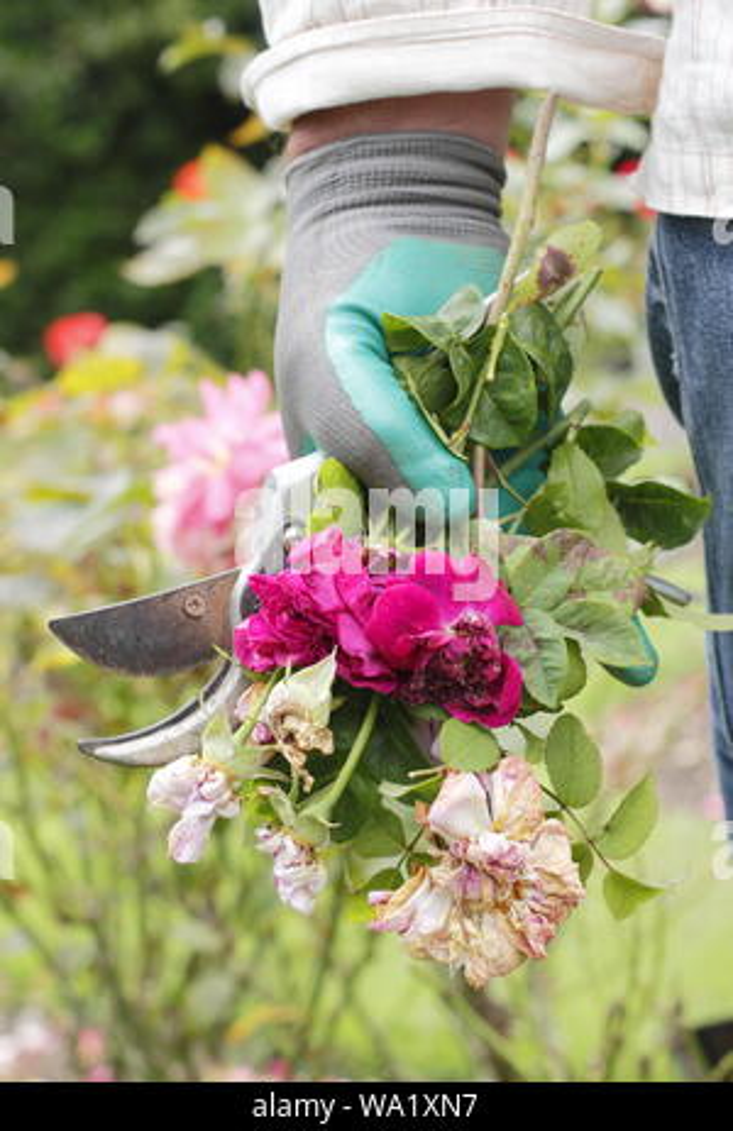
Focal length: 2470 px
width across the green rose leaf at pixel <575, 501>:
1.3 inches.
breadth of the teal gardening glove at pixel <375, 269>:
3.3 inches.
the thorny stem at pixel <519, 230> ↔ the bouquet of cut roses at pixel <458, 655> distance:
7.8 inches.
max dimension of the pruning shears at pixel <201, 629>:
9.3 inches.
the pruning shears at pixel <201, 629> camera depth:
38.2 inches.
